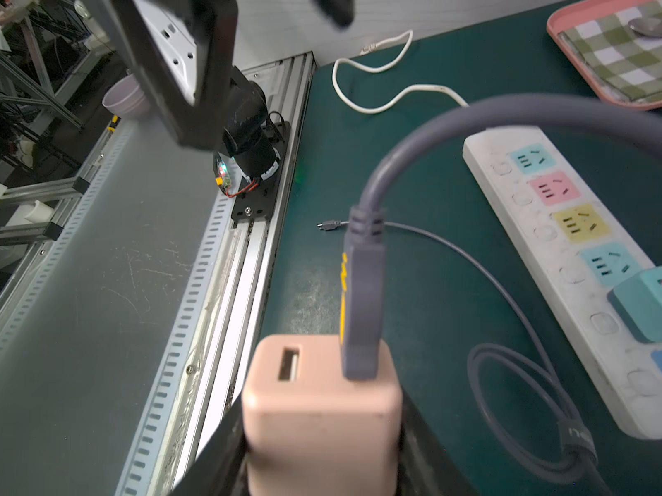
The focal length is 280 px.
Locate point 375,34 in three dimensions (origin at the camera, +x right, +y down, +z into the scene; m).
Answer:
(0.088, -0.397, 0.553)

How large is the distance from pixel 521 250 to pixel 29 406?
667mm

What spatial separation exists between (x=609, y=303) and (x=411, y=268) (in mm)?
166

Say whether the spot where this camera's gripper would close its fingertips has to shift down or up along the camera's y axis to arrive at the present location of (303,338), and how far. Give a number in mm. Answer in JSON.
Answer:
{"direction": "up", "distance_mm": 24}

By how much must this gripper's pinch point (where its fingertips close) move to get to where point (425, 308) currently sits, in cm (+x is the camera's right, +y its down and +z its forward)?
(10.6, 1.3, 21.4)

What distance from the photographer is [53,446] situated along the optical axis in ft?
1.128

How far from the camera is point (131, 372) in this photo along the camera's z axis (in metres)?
0.364

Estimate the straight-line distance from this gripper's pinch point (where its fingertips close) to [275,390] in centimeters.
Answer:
3.4

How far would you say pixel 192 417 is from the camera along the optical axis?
0.315m

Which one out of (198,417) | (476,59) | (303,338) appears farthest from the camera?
(476,59)

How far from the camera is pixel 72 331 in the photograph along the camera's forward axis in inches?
16.71

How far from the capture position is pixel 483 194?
1.159ft

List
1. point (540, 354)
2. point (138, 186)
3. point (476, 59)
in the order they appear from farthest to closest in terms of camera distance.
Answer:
point (138, 186)
point (476, 59)
point (540, 354)

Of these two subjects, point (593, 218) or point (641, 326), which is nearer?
point (641, 326)

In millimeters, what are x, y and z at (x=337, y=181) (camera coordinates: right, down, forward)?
(10, -96, 427)

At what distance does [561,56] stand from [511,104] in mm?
539

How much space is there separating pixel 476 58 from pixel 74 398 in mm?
779

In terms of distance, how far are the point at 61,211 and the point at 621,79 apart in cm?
101.5

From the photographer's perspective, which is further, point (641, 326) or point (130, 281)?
point (130, 281)

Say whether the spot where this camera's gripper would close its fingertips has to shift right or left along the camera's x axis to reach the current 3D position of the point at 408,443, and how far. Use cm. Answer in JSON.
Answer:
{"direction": "right", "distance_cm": 2.3}

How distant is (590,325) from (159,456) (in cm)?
44.1

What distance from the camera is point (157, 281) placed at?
427 millimetres

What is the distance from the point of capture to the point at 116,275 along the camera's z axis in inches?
18.00

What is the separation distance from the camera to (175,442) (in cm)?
30.7

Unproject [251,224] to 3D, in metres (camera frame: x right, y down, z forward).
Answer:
(-0.124, -0.035, 0.429)

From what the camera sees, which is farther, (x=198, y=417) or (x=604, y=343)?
(x=198, y=417)

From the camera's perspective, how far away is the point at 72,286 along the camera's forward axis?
473 mm
